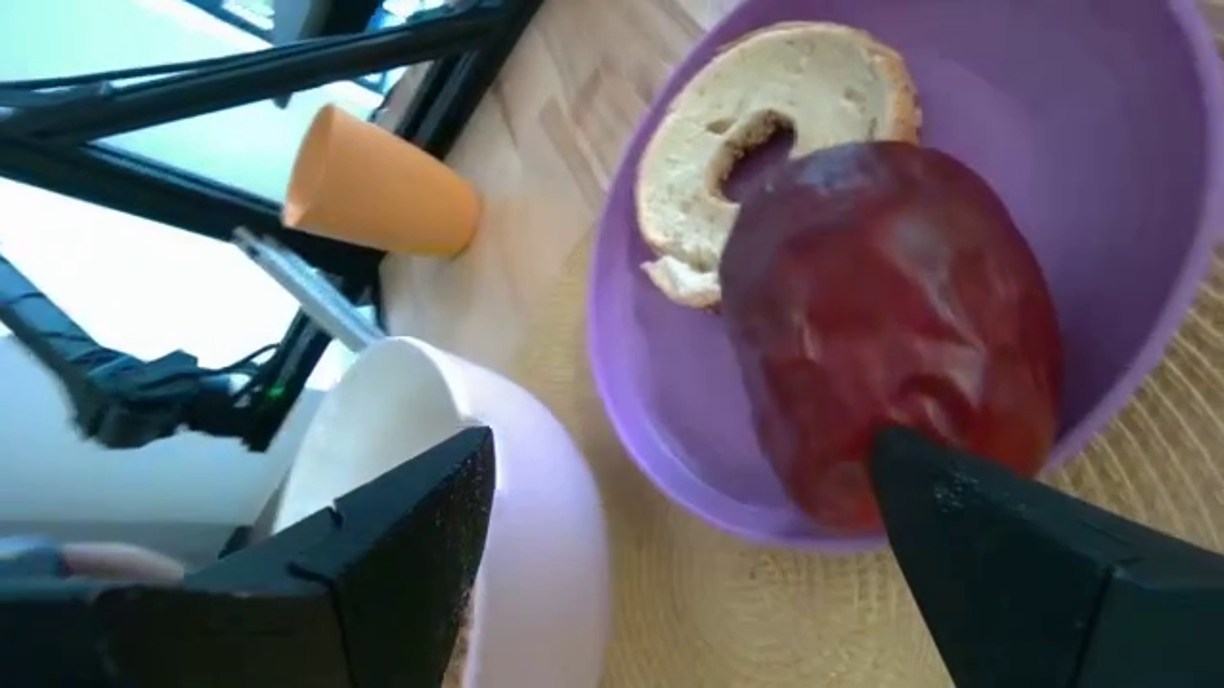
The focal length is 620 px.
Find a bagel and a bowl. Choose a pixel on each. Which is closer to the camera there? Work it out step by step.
Bagel: at (806, 77), depth ≈ 20.5 cm
Bowl: at (1068, 86), depth ≈ 15.3 cm
Depths: 15.3 < 20.5
Closer: bowl
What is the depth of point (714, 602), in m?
0.214
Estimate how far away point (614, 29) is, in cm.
34.5
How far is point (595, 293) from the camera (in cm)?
25.3
